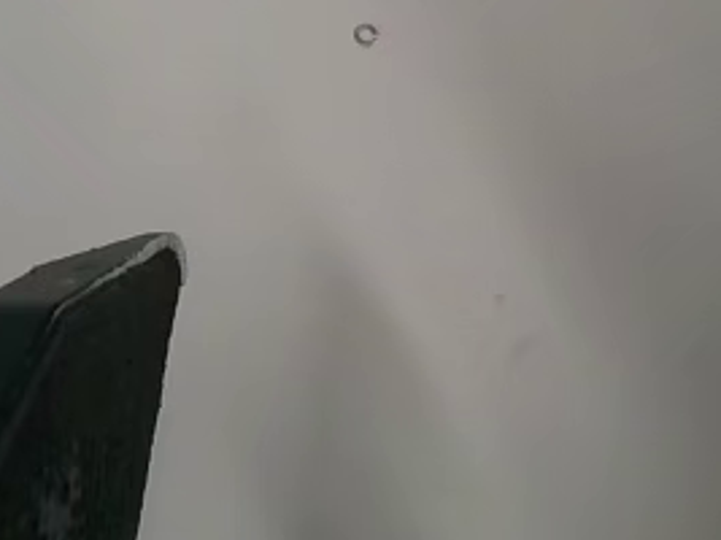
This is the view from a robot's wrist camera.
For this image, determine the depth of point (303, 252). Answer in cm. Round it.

14 cm

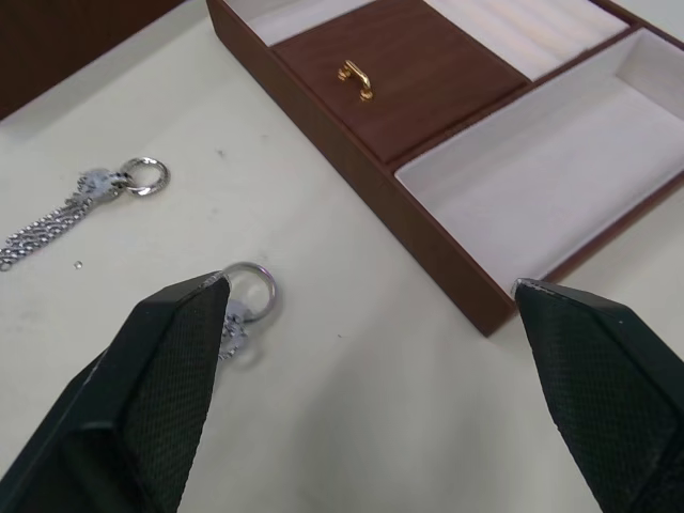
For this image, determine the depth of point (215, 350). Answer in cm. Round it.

9 cm

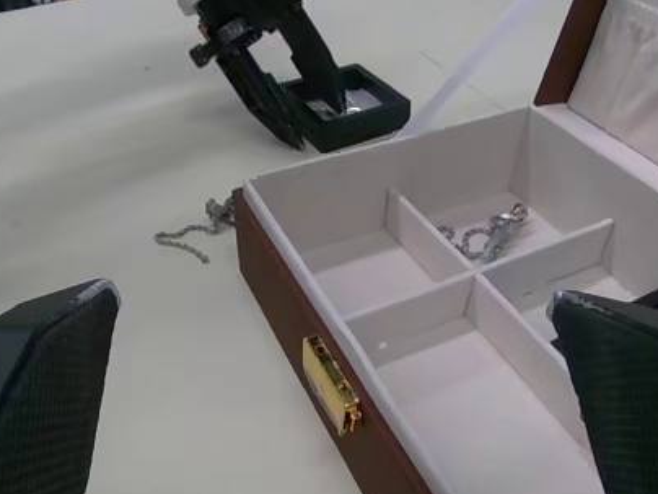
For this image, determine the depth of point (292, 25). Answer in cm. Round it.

39 cm

